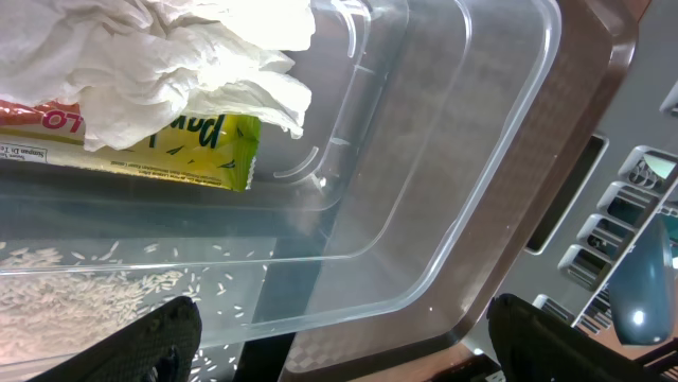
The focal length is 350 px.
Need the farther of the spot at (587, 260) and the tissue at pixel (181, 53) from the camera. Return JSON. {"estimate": "spot at (587, 260)"}
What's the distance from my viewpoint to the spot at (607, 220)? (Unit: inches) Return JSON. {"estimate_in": 14.5}
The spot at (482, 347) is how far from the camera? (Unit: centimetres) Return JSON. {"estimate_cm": 47.5}
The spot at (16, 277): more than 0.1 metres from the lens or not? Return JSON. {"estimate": true}
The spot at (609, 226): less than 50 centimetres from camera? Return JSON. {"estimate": true}
